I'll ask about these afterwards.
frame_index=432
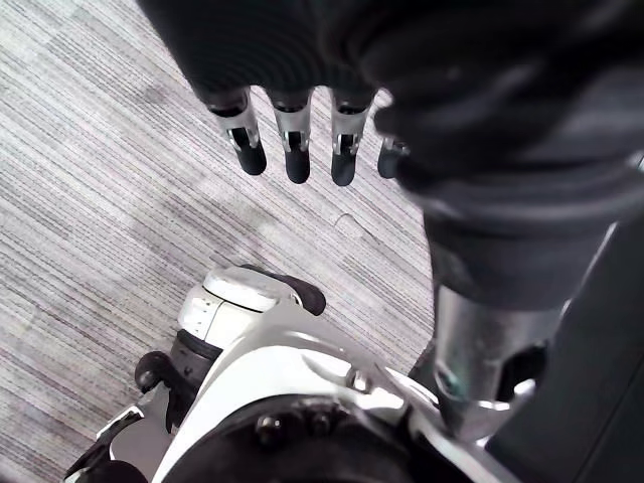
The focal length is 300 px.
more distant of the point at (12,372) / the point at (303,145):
point at (12,372)
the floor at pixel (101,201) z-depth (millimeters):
541
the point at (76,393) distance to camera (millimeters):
530
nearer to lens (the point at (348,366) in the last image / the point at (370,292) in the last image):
point at (348,366) in the last image
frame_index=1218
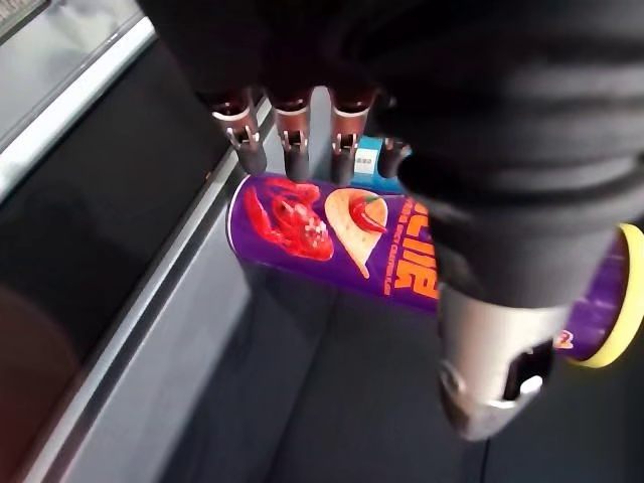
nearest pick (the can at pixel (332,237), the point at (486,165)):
point at (486,165)
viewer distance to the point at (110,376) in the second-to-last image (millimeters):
541
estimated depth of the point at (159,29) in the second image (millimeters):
72
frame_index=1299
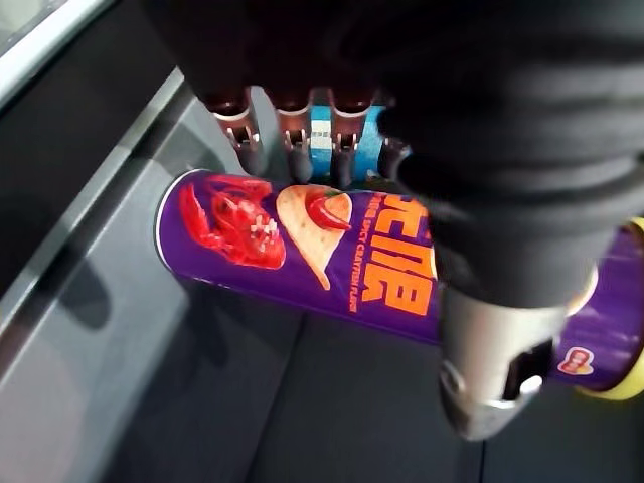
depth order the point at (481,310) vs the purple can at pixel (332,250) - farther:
purple can at pixel (332,250)
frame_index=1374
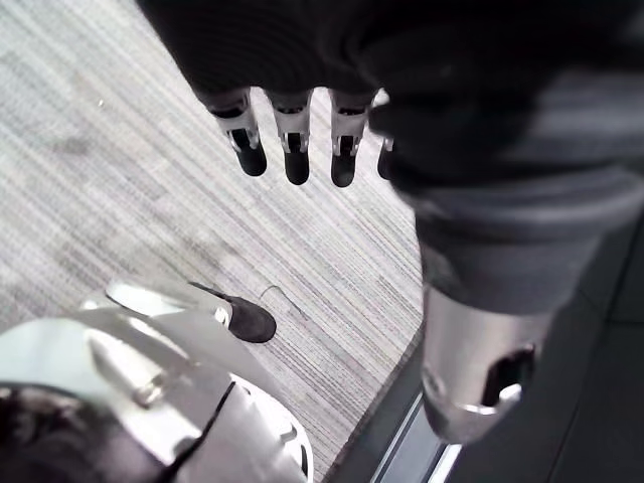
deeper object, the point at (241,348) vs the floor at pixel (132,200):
floor at pixel (132,200)
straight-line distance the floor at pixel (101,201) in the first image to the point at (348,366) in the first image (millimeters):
600
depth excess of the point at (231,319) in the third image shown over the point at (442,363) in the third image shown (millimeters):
157
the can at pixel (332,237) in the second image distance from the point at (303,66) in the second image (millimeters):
110
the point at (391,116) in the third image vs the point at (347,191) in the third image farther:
point at (347,191) in the third image
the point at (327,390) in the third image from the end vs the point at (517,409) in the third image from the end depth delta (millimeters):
306
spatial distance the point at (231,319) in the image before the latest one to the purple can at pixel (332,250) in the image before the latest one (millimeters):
145
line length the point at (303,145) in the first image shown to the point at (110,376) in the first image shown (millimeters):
598
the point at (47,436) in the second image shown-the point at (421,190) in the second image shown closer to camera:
point at (421,190) in the second image shown
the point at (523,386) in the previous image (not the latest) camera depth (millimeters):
76
